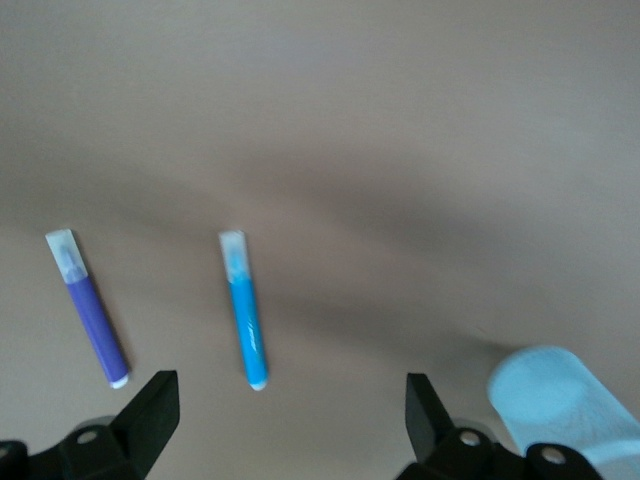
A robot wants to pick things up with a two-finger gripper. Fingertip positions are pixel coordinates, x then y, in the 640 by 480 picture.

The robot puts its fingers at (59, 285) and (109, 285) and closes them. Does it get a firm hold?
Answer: Yes

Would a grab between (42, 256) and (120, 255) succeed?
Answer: No

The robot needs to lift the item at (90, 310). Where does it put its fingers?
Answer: [[71, 315], [118, 308]]

